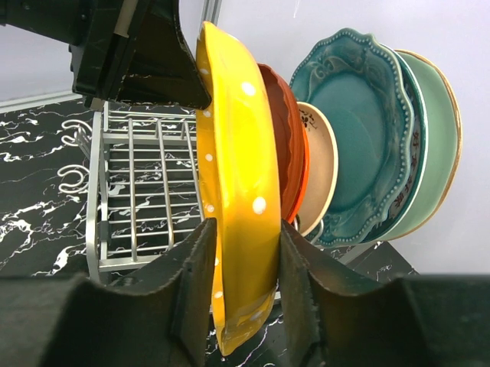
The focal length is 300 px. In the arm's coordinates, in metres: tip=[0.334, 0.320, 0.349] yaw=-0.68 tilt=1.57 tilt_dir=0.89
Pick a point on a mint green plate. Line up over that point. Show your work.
Mint green plate: at (442, 112)
Where the gripper would land: (244, 225)
Offset right in the picture ≈ 0.149 m
Offset up in the picture ≈ 0.107 m
Picture right, in the arm's axes = (cos(yaw), sin(yaw)) = (cos(-0.68), sin(-0.68)) = (0.778, -0.629)
Picture up, in the arm's axes = (-sin(yaw), cos(yaw)) = (0.629, 0.778)
Move = offset right × picture right + offset up × picture up = 0.149 × (0.778, -0.629) + 0.107 × (0.629, 0.778) = (0.183, -0.010) m
Target = tip + move = (0.334, 0.320) + (0.183, -0.010) = (0.517, 0.310) m
Distance to move = √(0.183² + (-0.010)²) = 0.183 m
Already lined up (within 0.02 m)? 0.183 ≥ 0.02, so no
